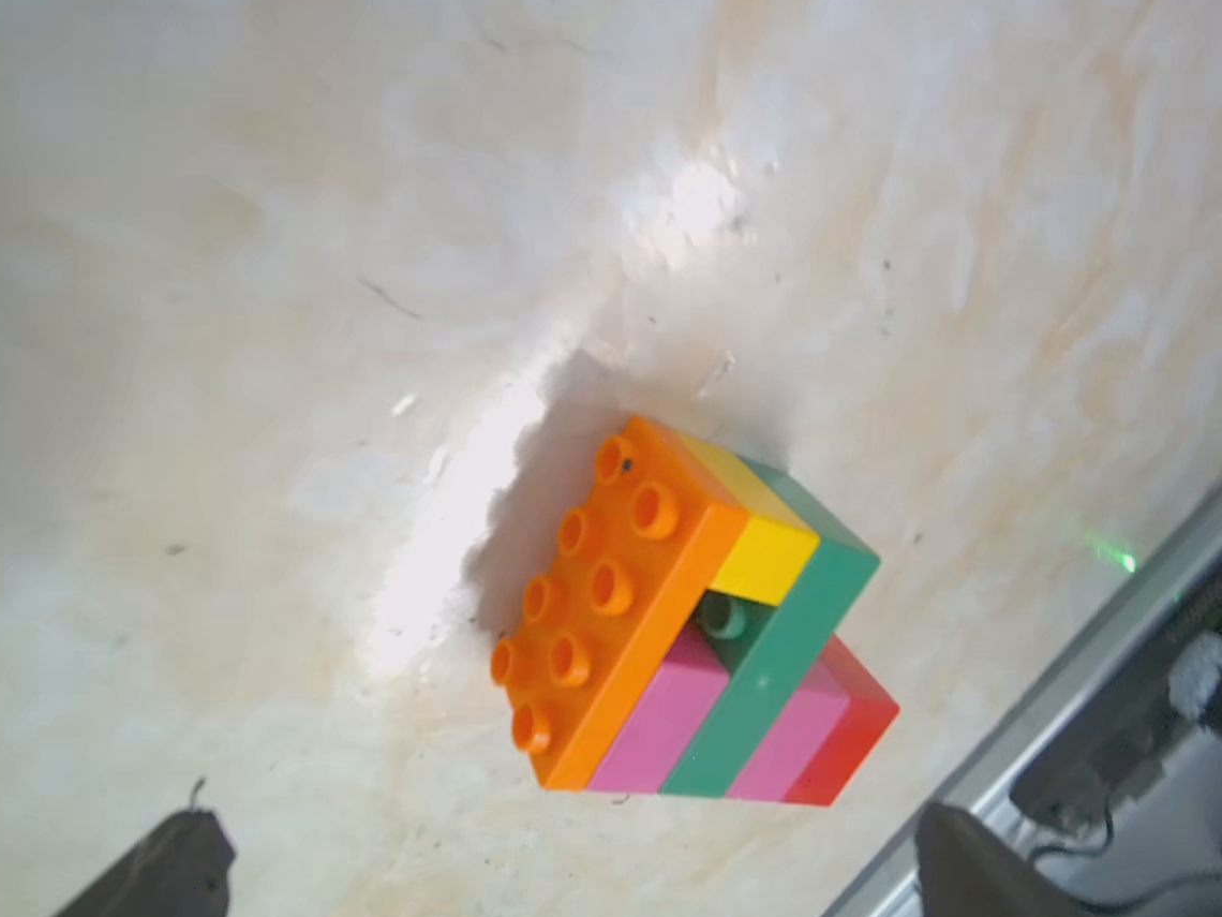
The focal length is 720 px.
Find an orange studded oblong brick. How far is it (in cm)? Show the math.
Position in the image: (647, 542)
Edge pixels: (516, 741), (692, 456)
Apparent size = √((692 − 516)² + (741 − 456)²) = 335 px
Physical size ≈ 6.4 cm
Depth = focal length × physical size / apparent size = 720 × 6.4 / 335 = 13.8 cm
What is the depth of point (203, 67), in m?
0.099
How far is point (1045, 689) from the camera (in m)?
0.265
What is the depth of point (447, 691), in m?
0.164
